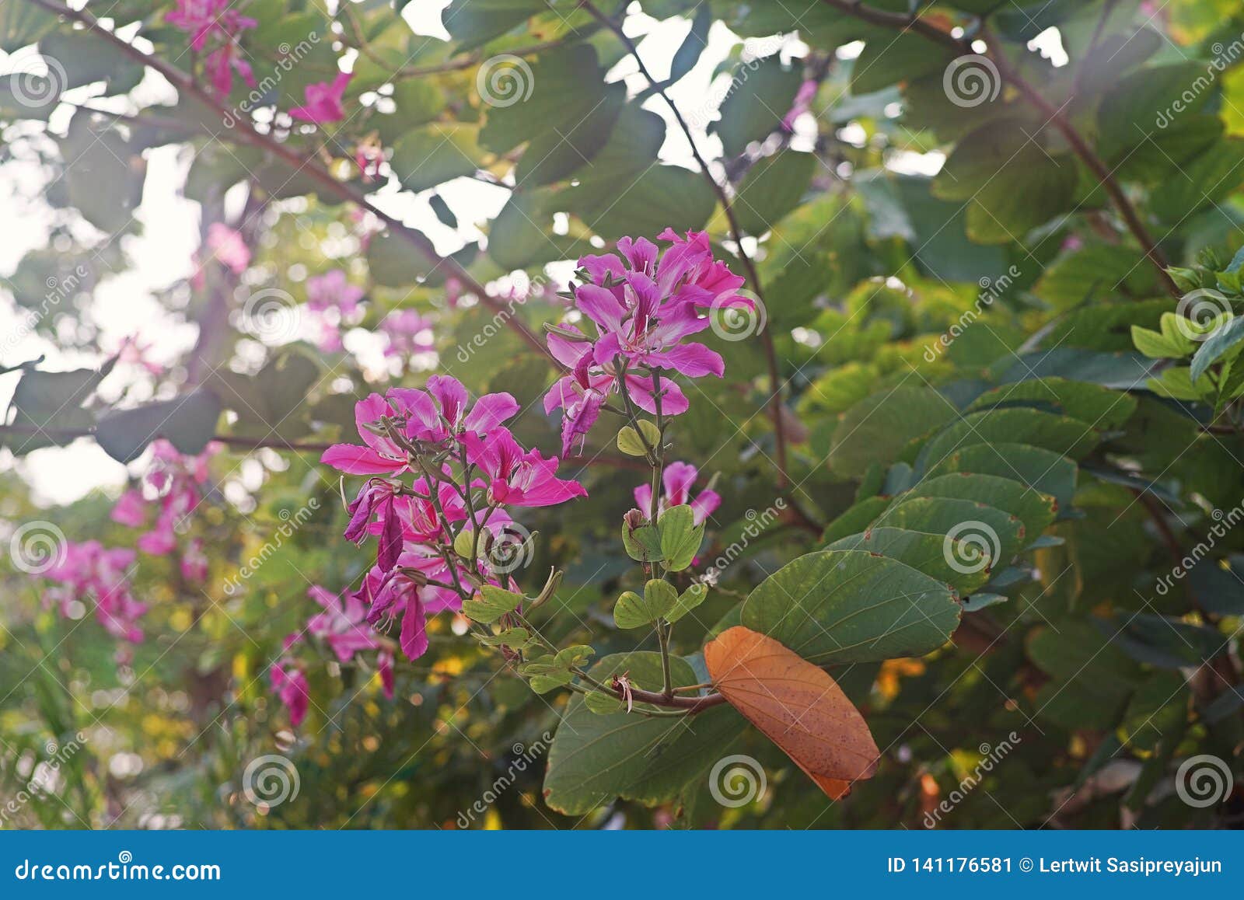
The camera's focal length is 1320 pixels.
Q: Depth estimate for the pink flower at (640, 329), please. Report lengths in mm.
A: 749 millimetres
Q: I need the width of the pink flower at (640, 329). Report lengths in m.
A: 0.098 metres
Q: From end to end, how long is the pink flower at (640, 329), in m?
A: 0.147 metres
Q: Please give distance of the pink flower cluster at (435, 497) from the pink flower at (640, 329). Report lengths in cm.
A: 14.9 centimetres
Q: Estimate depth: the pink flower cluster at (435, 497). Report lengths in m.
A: 0.734 metres
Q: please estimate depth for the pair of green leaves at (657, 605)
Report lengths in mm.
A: 712 millimetres
